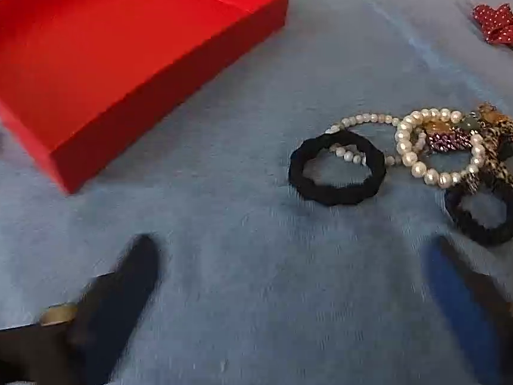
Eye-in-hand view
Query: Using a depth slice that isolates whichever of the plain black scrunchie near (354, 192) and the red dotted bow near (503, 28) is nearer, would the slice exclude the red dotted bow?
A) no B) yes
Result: B
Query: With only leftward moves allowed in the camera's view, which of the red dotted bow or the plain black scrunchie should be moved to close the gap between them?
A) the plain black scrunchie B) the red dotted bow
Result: B
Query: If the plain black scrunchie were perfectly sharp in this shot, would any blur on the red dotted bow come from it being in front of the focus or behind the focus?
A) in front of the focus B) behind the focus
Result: B
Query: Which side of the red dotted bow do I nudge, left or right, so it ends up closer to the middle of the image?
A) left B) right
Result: B
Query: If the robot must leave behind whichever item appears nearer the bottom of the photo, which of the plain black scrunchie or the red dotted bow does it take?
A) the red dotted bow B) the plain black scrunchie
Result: A
